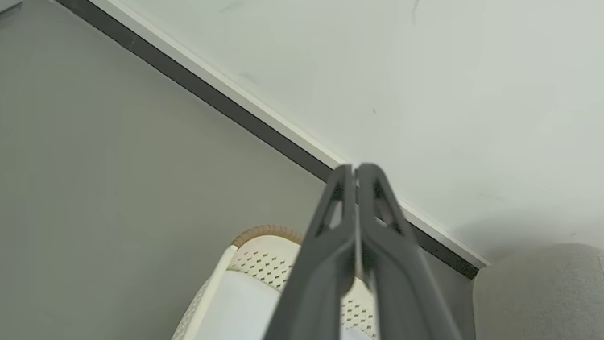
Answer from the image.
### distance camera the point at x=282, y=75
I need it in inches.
roughly 26.0 inches

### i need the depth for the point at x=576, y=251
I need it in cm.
roughly 59.9 centimeters

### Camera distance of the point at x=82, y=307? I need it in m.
roughly 0.474 meters

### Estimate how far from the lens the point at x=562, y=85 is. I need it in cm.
roughly 54.8 centimeters

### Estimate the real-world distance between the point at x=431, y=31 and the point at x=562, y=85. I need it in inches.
roughly 8.7 inches

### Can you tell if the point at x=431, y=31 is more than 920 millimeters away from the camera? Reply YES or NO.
NO

